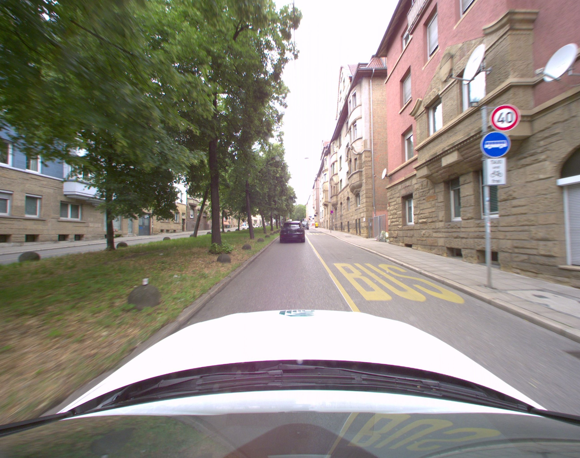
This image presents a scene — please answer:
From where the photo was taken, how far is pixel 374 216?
19754 mm

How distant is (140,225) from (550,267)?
32425 mm

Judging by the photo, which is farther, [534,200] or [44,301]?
[534,200]

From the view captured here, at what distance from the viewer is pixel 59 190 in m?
17.0

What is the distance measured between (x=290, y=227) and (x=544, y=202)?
12.5 m

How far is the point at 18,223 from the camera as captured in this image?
14.4 m

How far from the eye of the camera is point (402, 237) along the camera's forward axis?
13096 mm

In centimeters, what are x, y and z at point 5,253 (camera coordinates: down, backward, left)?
(145, -1224, 1630)

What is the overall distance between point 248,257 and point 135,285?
4.77 metres

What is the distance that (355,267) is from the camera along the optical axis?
7648 mm

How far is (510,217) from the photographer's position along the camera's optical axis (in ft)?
21.1

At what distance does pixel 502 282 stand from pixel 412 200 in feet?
25.2

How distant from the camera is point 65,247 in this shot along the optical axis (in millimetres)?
15026

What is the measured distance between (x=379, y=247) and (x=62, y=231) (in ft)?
78.2

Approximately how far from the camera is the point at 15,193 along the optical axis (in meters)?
14.3

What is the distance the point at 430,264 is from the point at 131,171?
34.1ft

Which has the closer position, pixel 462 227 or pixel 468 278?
pixel 468 278

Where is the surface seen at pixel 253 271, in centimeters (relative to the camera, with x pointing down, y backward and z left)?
(145, -723, 135)

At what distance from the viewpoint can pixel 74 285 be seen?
4.49 meters

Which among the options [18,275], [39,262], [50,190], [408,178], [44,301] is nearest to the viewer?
[44,301]

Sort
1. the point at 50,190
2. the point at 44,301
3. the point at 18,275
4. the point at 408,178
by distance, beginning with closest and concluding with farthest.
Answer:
the point at 44,301 < the point at 18,275 < the point at 408,178 < the point at 50,190

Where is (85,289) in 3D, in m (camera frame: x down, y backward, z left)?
(1.22, -4.36, 4.18)

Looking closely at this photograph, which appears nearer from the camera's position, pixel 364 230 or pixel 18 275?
pixel 18 275
